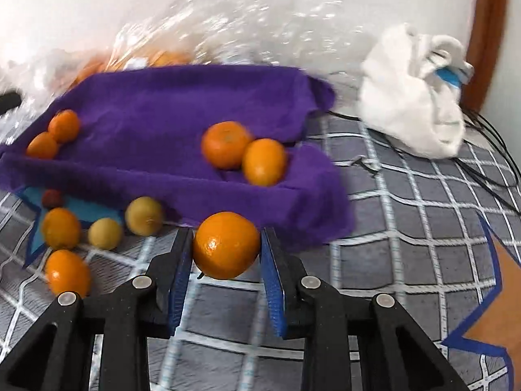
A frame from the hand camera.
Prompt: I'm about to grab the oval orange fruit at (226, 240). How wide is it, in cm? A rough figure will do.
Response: 3 cm

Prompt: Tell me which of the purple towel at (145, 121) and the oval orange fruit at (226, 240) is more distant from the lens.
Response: the purple towel

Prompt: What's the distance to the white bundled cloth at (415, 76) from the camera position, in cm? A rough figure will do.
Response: 19 cm

